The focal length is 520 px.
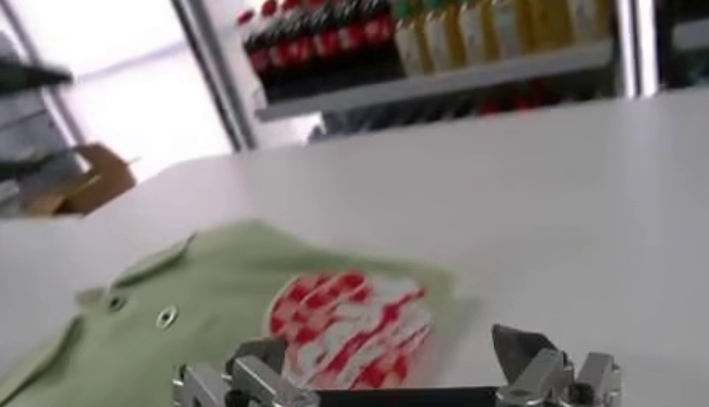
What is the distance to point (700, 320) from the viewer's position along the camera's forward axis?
0.239 m

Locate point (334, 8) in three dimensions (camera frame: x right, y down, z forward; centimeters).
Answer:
(-4.4, -44.1, 119.9)

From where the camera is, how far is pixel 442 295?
1.056 feet

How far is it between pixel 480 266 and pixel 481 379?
0.324 feet

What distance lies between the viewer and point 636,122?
17.81 inches

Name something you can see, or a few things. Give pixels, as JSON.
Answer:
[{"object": "shirt", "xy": [185, 360]}]

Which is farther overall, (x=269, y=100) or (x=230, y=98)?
(x=230, y=98)

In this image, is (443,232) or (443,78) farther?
(443,78)

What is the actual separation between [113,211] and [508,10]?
2.624 ft

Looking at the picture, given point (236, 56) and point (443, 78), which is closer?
point (443, 78)

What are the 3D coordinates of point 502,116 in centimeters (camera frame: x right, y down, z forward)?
(16.5, -9.6, 57.4)

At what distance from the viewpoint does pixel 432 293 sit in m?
0.325

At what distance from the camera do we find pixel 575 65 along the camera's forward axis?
98.1 centimetres

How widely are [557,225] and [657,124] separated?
0.560 feet

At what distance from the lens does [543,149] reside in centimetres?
46.7

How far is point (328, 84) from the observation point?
1301mm

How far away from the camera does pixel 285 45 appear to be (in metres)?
1.291

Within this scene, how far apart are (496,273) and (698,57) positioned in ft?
3.219
